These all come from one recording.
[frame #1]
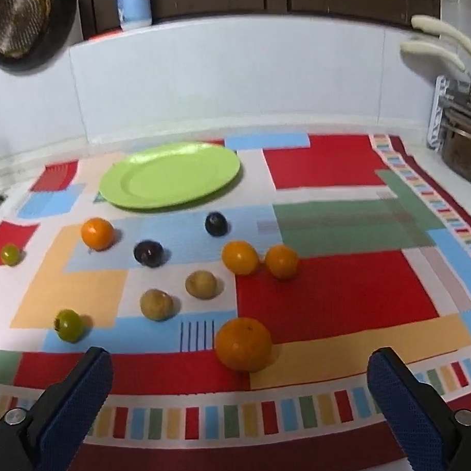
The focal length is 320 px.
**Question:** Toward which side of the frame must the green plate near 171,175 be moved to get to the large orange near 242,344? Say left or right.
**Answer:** Right.

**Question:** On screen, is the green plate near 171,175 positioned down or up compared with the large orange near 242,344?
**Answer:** Up.

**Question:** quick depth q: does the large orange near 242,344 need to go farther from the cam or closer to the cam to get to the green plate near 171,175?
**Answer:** Farther.

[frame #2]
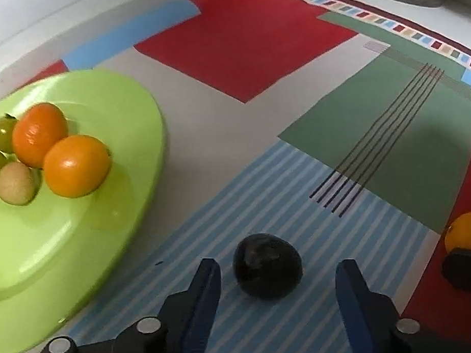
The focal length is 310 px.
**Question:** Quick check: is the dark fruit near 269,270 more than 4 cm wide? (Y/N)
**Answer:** N.

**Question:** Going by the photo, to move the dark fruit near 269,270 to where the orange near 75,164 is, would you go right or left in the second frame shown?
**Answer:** Left.

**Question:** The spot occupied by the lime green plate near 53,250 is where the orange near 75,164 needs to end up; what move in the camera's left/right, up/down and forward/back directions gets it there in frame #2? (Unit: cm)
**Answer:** Left 1.5 cm, then down 4.2 cm, then back 0.3 cm.

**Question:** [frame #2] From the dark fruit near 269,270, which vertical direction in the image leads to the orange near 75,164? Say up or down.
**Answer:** Up.

